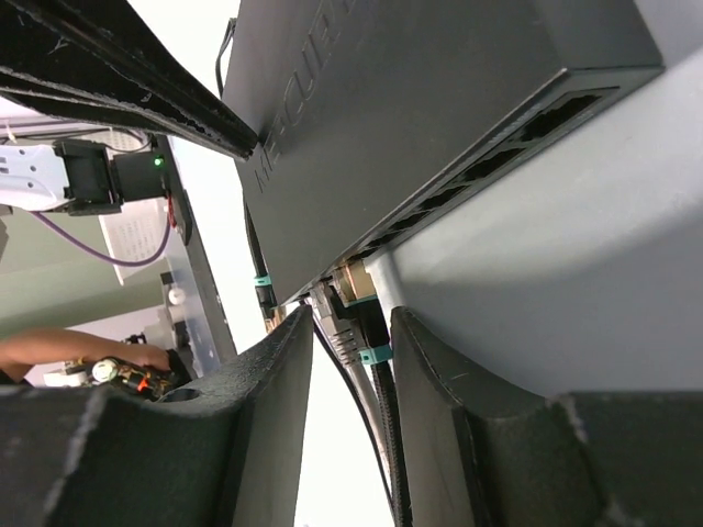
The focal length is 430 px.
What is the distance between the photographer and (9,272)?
1540 millimetres

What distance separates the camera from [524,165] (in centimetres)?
9.3

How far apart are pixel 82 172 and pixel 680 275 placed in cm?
58.2

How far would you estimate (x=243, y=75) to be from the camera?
0.169 metres

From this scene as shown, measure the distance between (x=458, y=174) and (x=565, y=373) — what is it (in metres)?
0.050

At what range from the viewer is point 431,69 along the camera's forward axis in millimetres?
79

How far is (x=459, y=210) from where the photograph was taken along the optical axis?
11.3 cm

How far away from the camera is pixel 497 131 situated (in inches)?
2.75

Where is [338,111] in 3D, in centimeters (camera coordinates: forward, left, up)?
(10.9, 0.5, 3.9)

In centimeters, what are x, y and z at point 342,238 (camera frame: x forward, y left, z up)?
(12.5, 0.4, 0.8)

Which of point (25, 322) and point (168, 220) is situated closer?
point (168, 220)

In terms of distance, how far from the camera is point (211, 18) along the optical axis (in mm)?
262

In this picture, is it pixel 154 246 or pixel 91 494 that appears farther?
pixel 154 246

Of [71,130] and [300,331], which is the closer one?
[300,331]

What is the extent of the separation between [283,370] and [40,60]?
0.105 metres

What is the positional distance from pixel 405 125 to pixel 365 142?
0.016m

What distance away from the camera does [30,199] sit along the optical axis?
17.81 inches

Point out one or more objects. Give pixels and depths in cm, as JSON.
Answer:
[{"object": "plug", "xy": [357, 283], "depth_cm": 14.8}]
